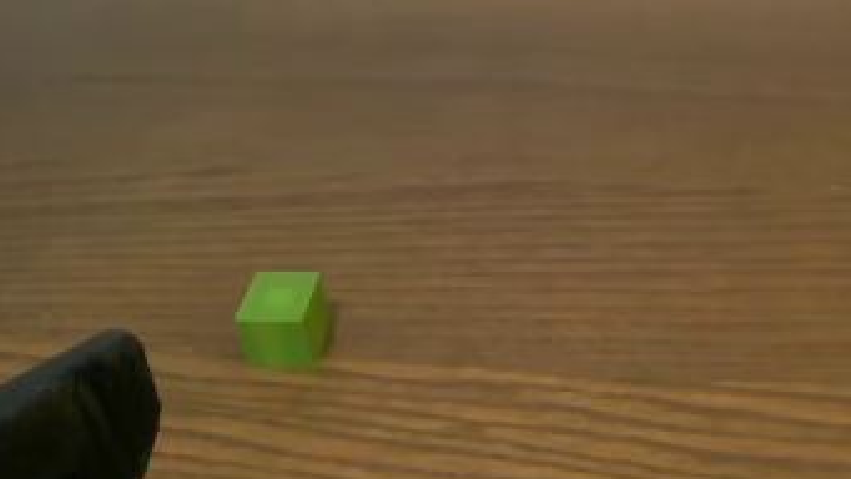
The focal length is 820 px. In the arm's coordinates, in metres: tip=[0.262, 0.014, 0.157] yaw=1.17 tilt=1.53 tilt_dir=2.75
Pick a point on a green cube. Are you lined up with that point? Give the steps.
Green cube: pixel (283, 318)
Going straight down, the gripper lands: below the image
Error right in the image ≈ -0.106 m
Error up in the image ≈ 0.154 m
Image right, in the arm's axes = (cos(yaw), sin(yaw)) = (cos(1.17), sin(1.17)) = (0.390, 0.921)
Image up, in the arm's axes = (-sin(yaw), cos(yaw)) = (-0.921, 0.390)
Move = error right × image right + error up × image up = -0.106 × (0.390, 0.921) + 0.154 × (-0.921, 0.390) = (-0.183, -0.038) m
Target = tip + move = (0.262, 0.014) + (-0.183, -0.038) = (0.079, -0.024) m
Length of the move = √((-0.183)² + (-0.038)²) = 0.187 m
Lined up (within 0.02 m)? 0.187 ≥ 0.02, so no
